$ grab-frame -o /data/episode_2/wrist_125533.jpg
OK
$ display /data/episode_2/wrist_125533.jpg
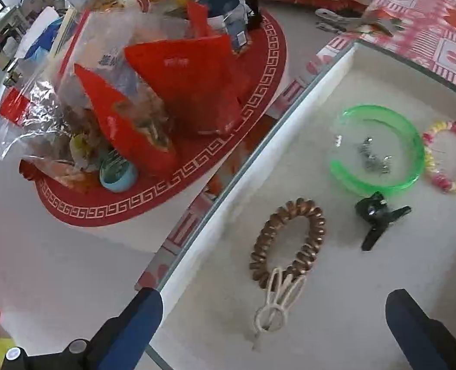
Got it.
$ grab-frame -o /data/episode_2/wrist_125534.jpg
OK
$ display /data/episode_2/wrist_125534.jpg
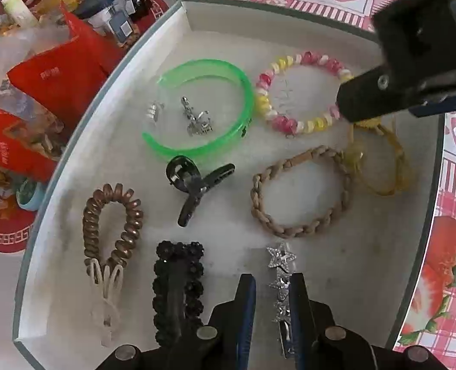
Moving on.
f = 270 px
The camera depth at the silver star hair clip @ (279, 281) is 13.4 cm.
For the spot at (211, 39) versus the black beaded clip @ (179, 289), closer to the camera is the black beaded clip @ (179, 289).
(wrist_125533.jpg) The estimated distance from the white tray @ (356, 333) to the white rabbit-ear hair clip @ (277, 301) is 5.7 cm.
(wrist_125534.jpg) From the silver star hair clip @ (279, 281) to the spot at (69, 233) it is 14.8 cm.
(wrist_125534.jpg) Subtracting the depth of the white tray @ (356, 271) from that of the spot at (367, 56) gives 3.0 cm.
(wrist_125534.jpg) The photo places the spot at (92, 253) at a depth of 15.2 cm.
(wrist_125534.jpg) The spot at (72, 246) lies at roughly 16.5 cm from the camera.
